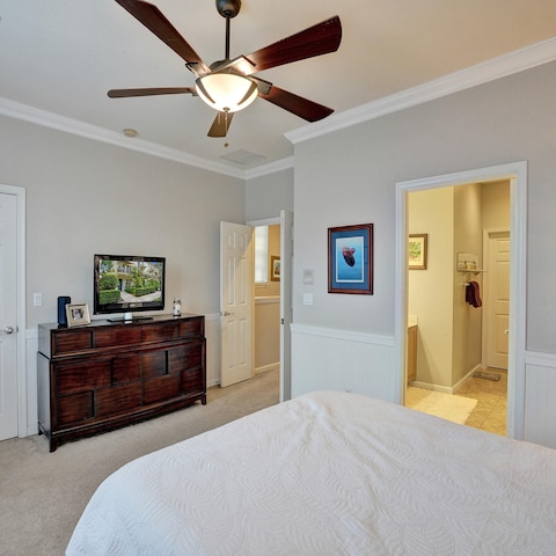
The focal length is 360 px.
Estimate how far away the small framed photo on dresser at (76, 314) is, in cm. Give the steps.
Endpoints: (66, 315), (90, 315)
Physical span: about 21.7 cm
Span in the image = 90 - 66 = 24 px
Distance from the camera = focal length * physical span / span in the image = 360 * 21.7 / 24 = 325.5 cm
